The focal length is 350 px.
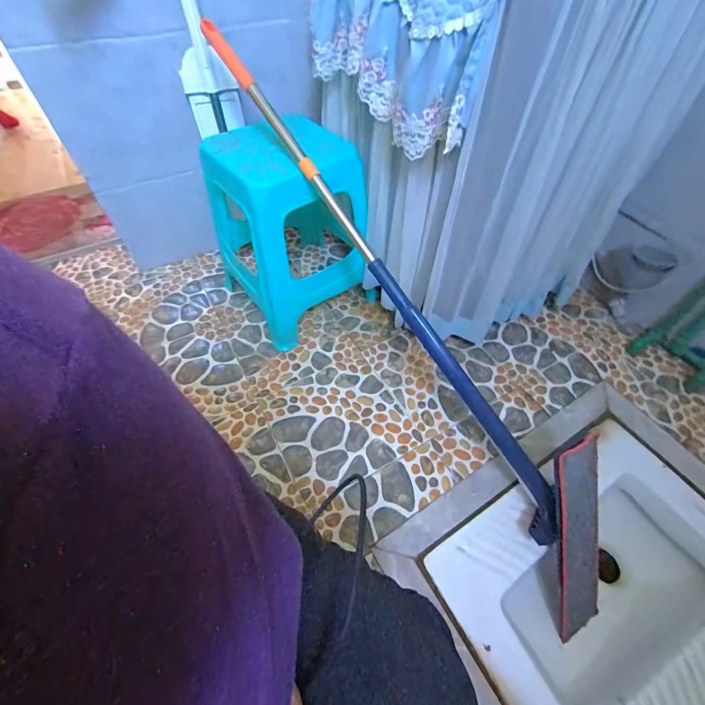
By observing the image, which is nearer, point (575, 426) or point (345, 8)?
point (345, 8)

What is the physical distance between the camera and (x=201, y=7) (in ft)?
2.93

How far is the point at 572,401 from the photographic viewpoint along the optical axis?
92.4 cm

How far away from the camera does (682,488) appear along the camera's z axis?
0.81m

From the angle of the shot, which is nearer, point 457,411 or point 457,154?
point 457,154

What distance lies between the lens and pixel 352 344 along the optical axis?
1023 millimetres

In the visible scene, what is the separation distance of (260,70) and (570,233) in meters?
1.02

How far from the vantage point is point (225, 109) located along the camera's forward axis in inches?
37.59

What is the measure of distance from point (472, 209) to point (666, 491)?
777mm

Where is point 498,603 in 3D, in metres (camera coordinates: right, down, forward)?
(0.277, 0.476, 0.667)

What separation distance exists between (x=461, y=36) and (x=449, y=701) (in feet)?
2.49

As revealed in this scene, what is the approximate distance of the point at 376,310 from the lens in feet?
3.68

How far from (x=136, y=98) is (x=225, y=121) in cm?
21.3

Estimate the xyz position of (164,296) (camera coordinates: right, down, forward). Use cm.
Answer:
(-61.3, -18.4, 115.7)

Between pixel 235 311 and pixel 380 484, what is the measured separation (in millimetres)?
688

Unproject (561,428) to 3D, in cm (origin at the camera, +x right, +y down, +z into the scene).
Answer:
(53.1, 19.5, 89.0)

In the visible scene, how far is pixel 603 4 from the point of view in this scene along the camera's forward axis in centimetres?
47.6

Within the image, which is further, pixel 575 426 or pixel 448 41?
pixel 575 426

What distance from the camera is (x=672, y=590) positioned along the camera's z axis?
2.586 ft

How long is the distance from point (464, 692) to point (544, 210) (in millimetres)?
834

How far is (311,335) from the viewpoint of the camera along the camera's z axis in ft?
3.42

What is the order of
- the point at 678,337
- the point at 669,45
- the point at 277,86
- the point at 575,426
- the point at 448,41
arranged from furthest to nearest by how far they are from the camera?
the point at 277,86 → the point at 678,337 → the point at 575,426 → the point at 669,45 → the point at 448,41

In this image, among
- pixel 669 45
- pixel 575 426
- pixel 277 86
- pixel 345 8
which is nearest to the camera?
pixel 669 45
